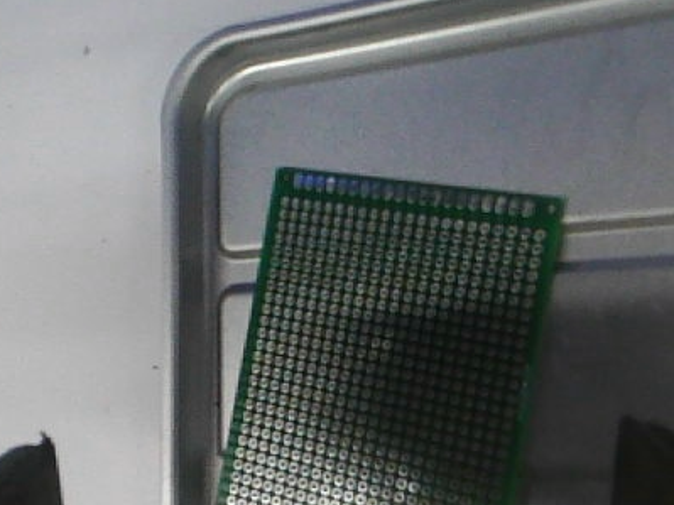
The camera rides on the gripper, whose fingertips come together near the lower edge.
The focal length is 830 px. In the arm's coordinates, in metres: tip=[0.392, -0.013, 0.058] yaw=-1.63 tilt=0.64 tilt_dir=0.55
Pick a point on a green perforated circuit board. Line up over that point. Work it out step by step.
Green perforated circuit board: at (372, 453)
Spot straight below the gripper: (435, 470)
Offset right in the picture ≈ -0.013 m
Offset up in the picture ≈ 0.003 m
Picture right, in the arm's axes = (cos(yaw), sin(yaw)) = (cos(-1.63), sin(-1.63)) = (-0.059, -0.998)
Picture up, in the arm's axes = (-sin(yaw), cos(yaw)) = (0.998, -0.059)
Move = offset right * picture right + offset up * picture up = -0.013 * (-0.059, -0.998) + 0.003 * (0.998, -0.059) = (0.004, 0.013) m
Target = tip + move = (0.392, -0.013) + (0.004, 0.013) = (0.396, 0.000) m
Length of the move = sqrt(0.004^2 + 0.013^2) = 0.014 m
Lined up already (within 0.02 m)? 0.014 < 0.02, so yes
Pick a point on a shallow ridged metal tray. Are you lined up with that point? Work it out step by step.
Shallow ridged metal tray: at (669, 81)
Spot straight below the gripper: (435, 470)
Offset right in the picture ≈ 0.046 m
Offset up in the picture ≈ 0.069 m
Picture right, in the arm's axes = (cos(yaw), sin(yaw)) = (cos(-1.63), sin(-1.63)) = (-0.059, -0.998)
Picture up, in the arm's axes = (-sin(yaw), cos(yaw)) = (0.998, -0.059)
Move = offset right * picture right + offset up * picture up = 0.046 * (-0.059, -0.998) + 0.069 * (0.998, -0.059) = (0.066, -0.050) m
Target = tip + move = (0.392, -0.013) + (0.066, -0.050) = (0.458, -0.063) m
Length of the move = sqrt(0.066^2 + (-0.050)^2) = 0.083 m
Lined up (within 0.02 m)? 0.083 >= 0.02, so no
